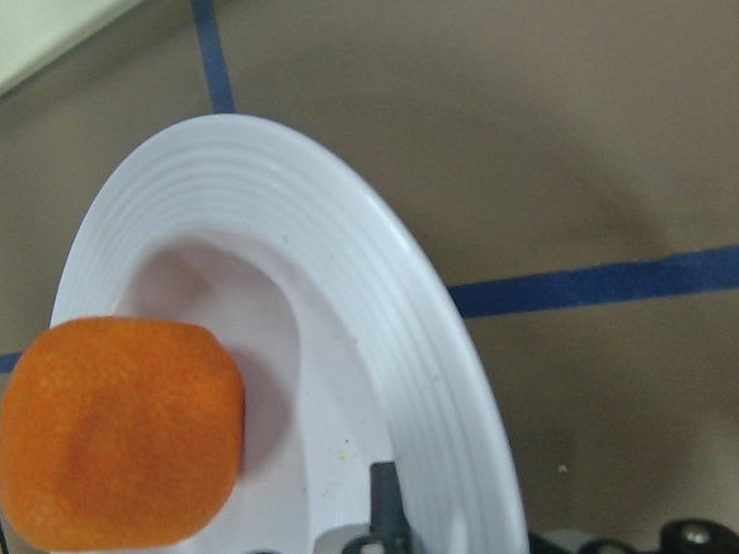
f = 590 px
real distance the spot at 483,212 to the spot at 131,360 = 0.107 m
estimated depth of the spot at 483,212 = 0.163 m
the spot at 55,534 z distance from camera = 0.149 m
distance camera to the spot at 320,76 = 0.182 m
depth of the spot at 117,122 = 0.233 m
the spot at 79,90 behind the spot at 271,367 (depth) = 0.068 m
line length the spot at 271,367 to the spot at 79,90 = 0.153 m
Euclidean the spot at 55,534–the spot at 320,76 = 0.147 m
